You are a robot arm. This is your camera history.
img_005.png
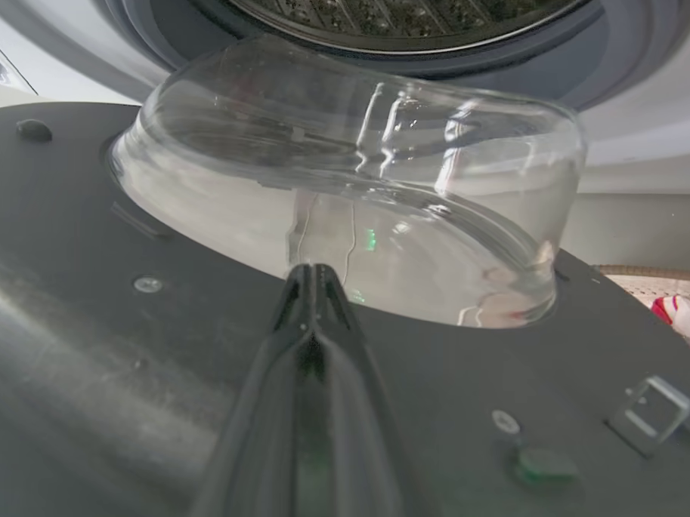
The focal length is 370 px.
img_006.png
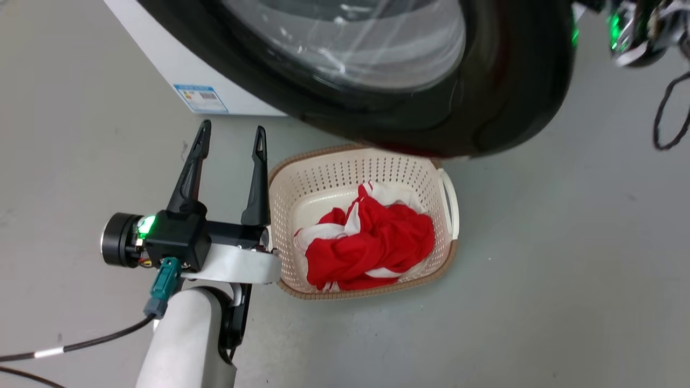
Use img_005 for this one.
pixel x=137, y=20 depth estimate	24.7 centimetres
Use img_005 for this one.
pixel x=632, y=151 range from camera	34.4 centimetres
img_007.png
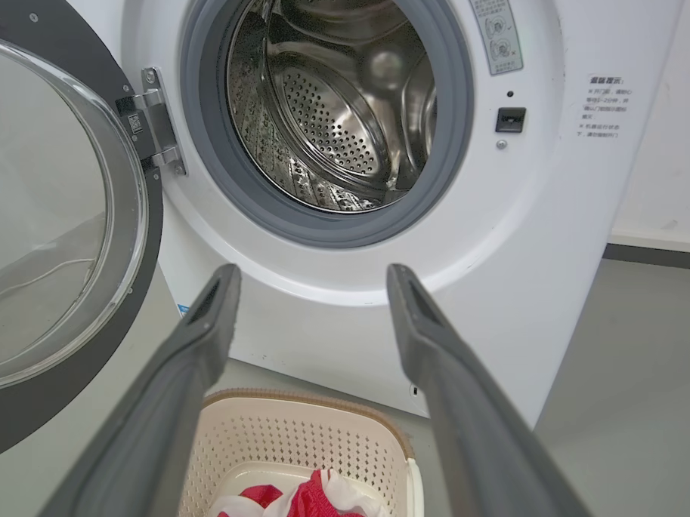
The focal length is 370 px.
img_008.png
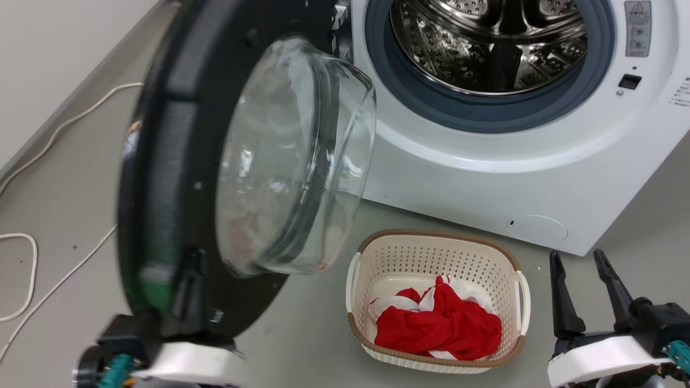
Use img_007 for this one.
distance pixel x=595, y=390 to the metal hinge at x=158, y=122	81.6 centimetres
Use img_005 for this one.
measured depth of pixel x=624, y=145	34.0 centimetres
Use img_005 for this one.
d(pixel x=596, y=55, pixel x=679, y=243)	37.6 centimetres
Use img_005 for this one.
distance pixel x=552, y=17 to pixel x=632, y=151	13.9 centimetres
